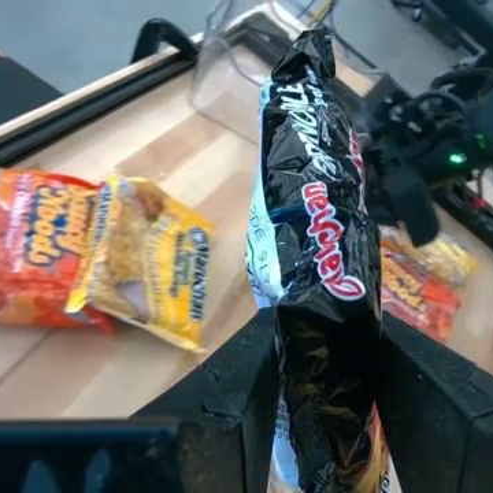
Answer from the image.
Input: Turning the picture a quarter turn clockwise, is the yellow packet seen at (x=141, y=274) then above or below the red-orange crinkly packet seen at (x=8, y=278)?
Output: below
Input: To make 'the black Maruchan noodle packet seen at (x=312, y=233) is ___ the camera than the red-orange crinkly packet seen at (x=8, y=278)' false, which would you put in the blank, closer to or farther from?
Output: farther from
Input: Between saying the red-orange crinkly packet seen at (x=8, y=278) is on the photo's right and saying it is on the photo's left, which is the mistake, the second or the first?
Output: the first
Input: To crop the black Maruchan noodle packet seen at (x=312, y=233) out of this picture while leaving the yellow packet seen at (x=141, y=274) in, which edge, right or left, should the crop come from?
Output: right
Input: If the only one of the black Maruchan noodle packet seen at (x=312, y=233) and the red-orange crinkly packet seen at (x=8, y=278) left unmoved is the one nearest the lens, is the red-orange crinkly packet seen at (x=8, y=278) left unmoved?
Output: no
